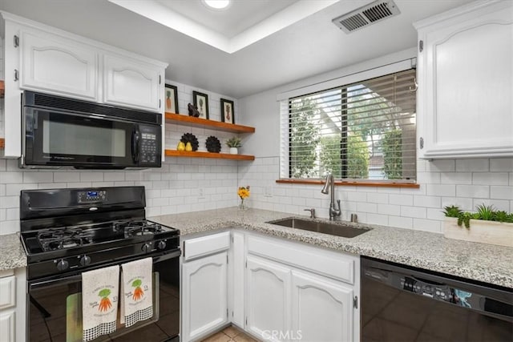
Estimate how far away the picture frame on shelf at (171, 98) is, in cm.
243.9
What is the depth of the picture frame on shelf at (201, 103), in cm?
269.3
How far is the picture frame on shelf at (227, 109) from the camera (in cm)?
296.0
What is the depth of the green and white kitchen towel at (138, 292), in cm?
154.5
